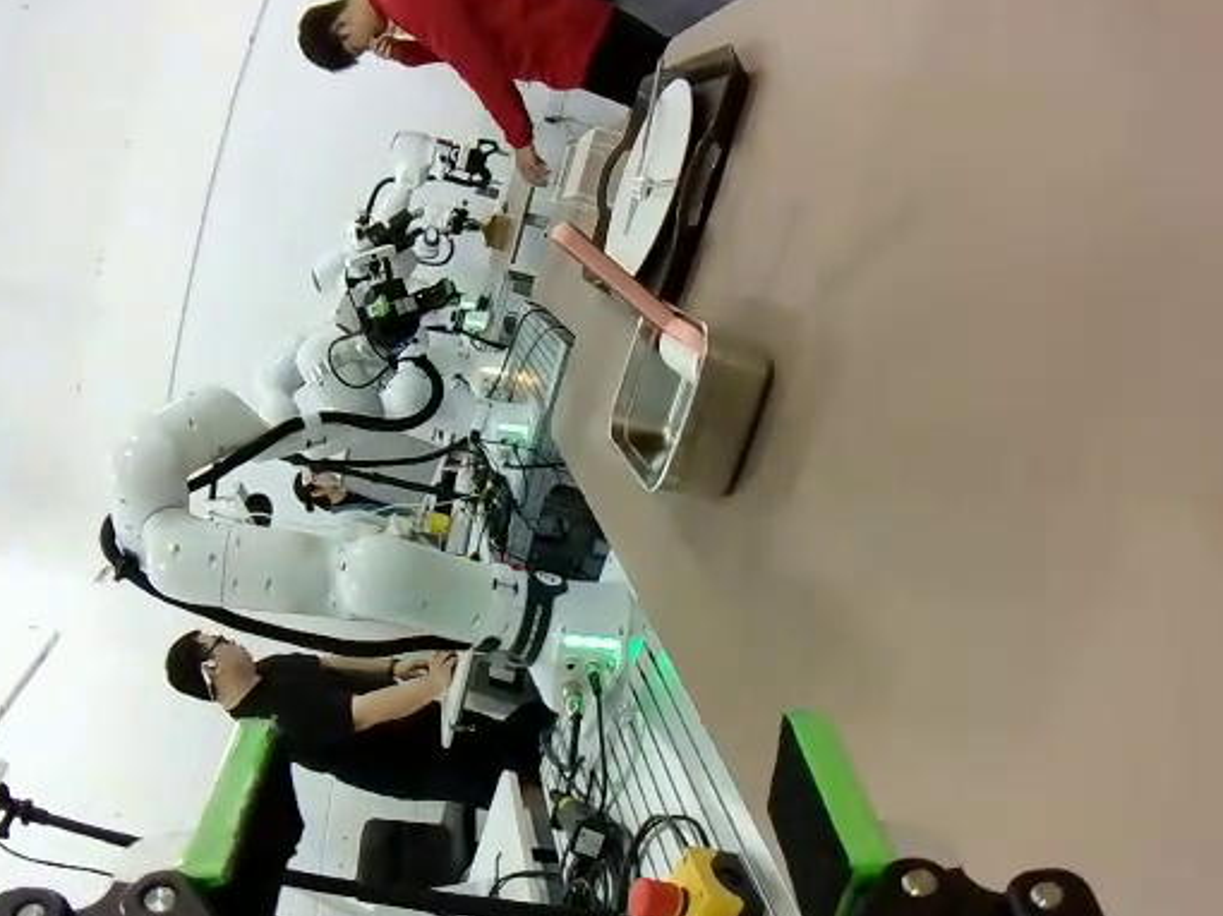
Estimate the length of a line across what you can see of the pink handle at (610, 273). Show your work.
Actual size ~ 13.8 cm
Endpoints: (555, 228), (704, 349)
Size in pixels = sqrt((704 - 555)**2 + (349 - 228)**2) = 192 px
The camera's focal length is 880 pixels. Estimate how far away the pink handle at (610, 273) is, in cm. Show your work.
Depth = focal length * actual size / size in pixels = 880 * 13.8 / 192 = 63.2 cm
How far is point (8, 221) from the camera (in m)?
3.754
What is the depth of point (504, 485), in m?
2.389
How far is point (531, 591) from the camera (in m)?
1.132
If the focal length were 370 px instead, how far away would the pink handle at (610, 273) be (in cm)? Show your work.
Depth = focal length * actual size / size in pixels = 370 * 13.8 / 192 = 26.6 cm
